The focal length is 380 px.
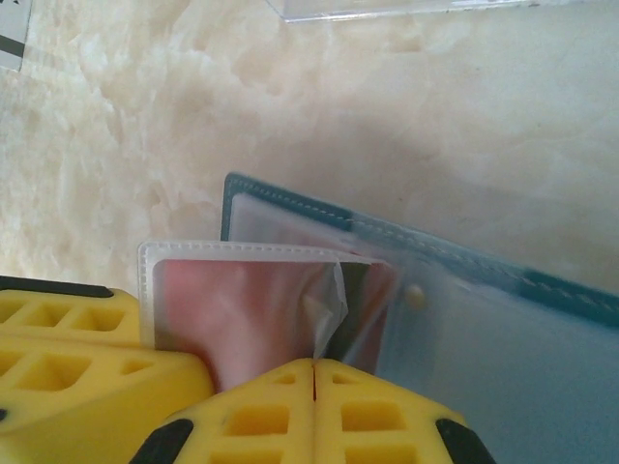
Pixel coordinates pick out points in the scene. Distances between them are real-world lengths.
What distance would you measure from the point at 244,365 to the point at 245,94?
4.65 inches

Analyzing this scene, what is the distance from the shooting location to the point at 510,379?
0.10m

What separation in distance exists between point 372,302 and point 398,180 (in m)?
0.04

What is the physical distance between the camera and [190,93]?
0.609 feet

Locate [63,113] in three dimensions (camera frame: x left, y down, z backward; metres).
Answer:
(0.182, -0.091, -0.279)

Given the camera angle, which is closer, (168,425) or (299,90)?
(168,425)

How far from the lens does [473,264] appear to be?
0.341 feet

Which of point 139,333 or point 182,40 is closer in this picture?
point 139,333

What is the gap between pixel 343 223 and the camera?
0.425ft

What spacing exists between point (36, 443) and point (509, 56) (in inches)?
5.28

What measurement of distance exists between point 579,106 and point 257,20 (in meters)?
0.13

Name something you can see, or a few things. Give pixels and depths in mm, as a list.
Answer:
- red card [242,299]: 84 mm

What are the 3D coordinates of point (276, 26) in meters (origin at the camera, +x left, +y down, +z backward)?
(0.014, -0.085, -0.153)

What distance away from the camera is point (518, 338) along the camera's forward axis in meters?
0.10

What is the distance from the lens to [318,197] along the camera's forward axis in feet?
0.45

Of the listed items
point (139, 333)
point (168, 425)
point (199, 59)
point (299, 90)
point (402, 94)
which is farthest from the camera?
point (199, 59)

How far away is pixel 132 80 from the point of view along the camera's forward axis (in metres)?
0.22

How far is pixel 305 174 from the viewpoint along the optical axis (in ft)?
0.46
